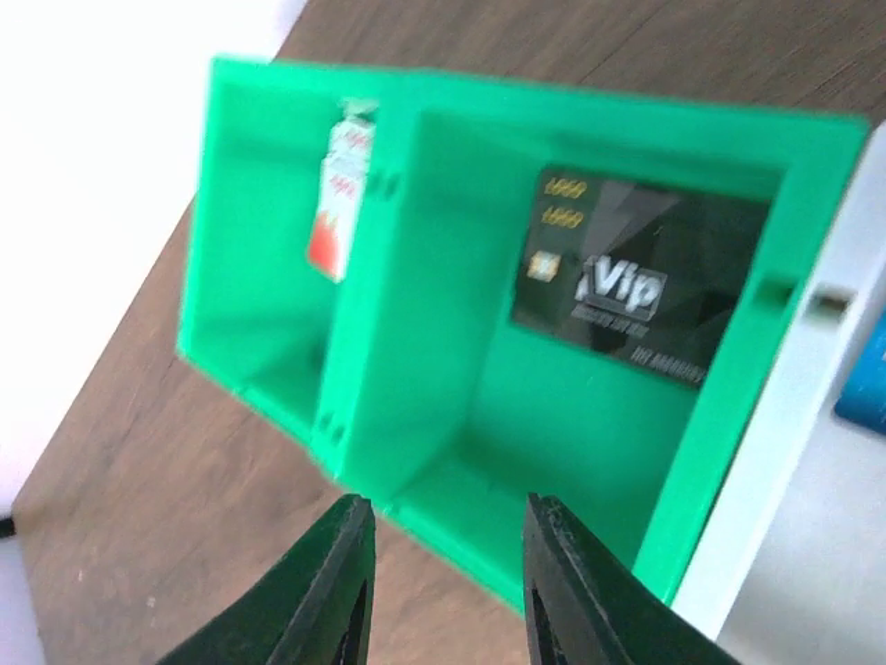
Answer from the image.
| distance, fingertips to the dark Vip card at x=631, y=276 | 14 cm. |
